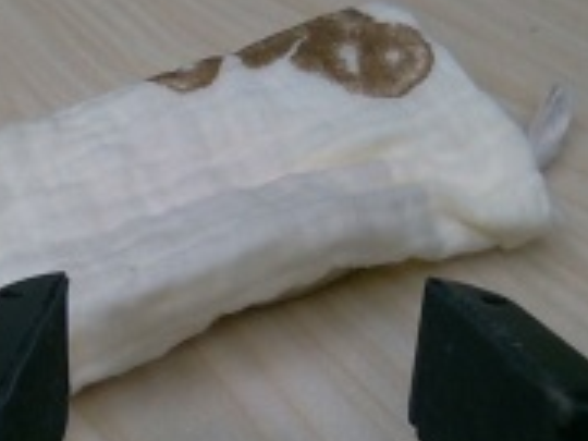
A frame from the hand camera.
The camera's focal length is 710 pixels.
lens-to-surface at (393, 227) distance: 15.8 centimeters.
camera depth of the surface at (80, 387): 13.7 centimeters.
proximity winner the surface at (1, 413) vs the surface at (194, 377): The surface at (1, 413).
